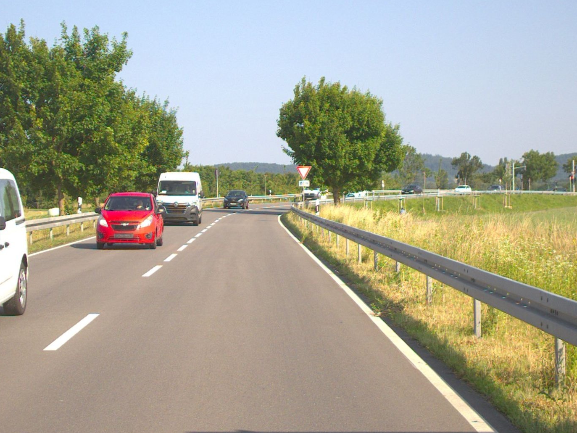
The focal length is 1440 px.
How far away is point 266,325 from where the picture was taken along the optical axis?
1641cm

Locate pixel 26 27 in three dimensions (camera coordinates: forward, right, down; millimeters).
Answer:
(66574, -12157, -8721)

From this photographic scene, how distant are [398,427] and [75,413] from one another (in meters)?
2.26

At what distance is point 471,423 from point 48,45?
201 feet

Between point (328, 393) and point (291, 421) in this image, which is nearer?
point (291, 421)

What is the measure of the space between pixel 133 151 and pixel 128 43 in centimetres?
534

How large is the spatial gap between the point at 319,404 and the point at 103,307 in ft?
28.7

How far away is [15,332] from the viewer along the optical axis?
1530 centimetres

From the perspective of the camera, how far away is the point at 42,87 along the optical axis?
67339mm

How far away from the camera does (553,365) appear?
12.0 meters

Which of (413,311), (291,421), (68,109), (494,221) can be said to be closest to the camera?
(291,421)

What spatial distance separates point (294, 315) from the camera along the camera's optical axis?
1775cm

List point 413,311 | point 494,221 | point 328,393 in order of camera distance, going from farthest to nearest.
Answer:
point 494,221
point 413,311
point 328,393

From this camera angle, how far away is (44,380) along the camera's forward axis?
38.0ft

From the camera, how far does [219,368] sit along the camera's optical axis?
40.7ft

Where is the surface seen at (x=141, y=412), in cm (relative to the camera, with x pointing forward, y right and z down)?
(1001, -103, 135)

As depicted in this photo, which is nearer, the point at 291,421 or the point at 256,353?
the point at 291,421

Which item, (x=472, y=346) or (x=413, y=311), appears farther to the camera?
(x=413, y=311)

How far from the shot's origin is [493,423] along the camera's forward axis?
379 inches

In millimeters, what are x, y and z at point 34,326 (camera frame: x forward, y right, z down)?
(16030, -2838, 1223)

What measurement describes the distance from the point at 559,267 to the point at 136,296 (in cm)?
593

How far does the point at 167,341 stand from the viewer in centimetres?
1463

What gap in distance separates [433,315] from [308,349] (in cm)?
362
